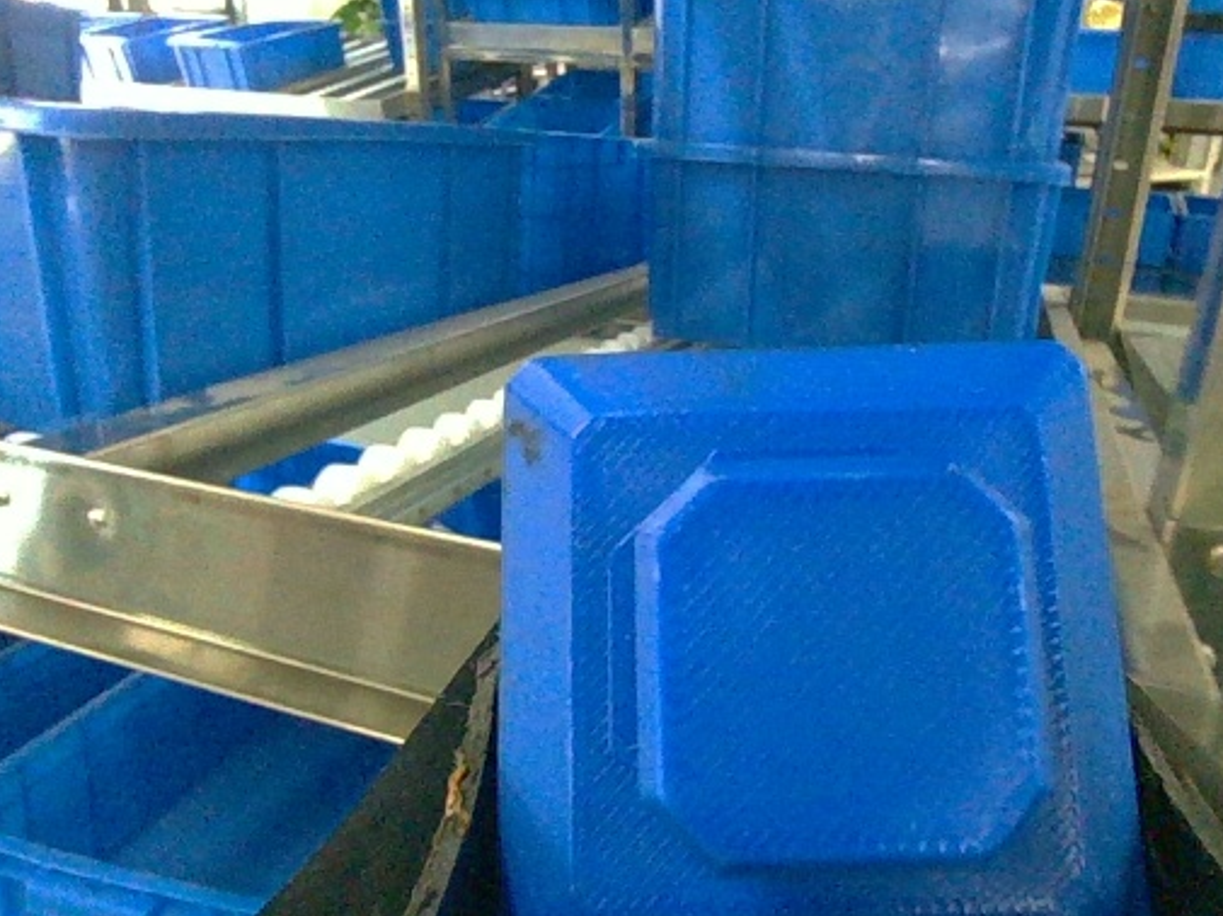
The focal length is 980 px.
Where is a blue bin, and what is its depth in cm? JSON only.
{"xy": [926, 47], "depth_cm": 76.0}
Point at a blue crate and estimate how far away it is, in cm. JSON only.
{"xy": [54, 876], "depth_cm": 73.2}
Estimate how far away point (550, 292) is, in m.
0.948
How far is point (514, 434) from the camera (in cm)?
7.2
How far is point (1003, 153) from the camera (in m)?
0.762
